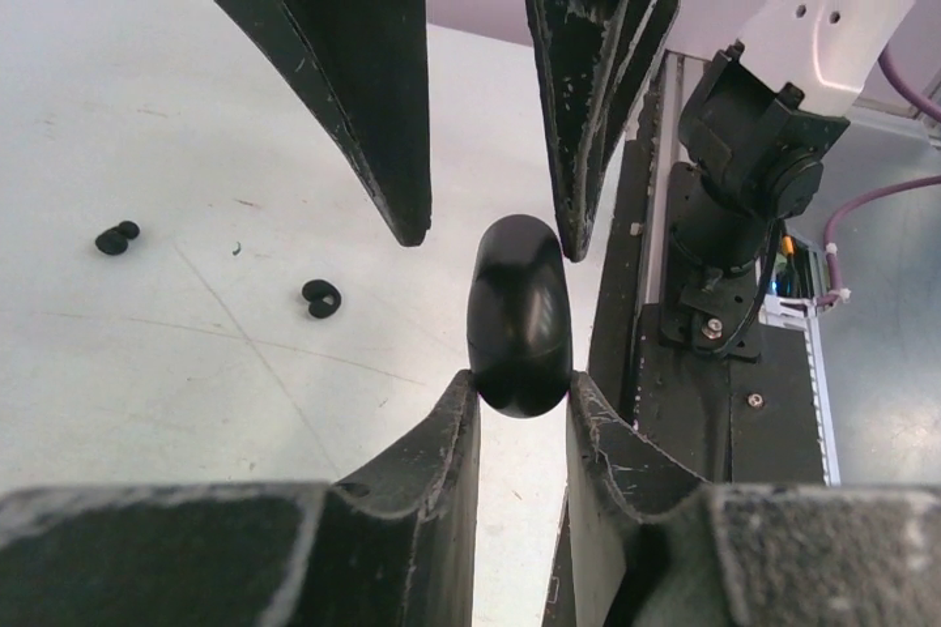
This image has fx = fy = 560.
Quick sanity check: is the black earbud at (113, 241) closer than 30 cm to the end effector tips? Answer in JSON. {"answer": false}
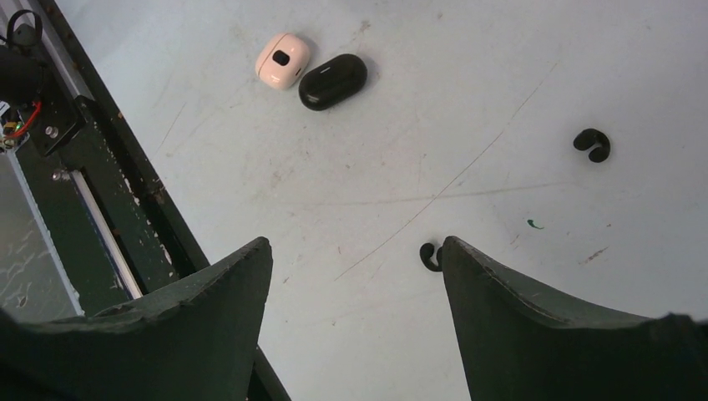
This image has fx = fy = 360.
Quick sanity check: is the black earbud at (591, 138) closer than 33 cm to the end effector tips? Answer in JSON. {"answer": true}
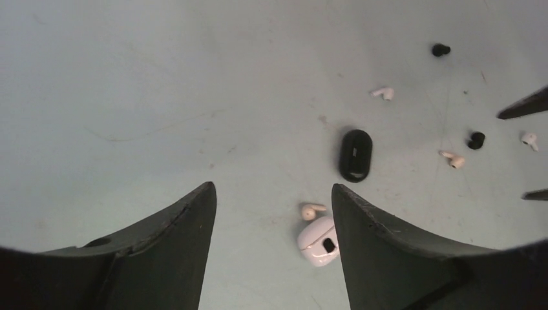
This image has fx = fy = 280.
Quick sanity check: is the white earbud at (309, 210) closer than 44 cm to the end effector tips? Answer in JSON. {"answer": true}
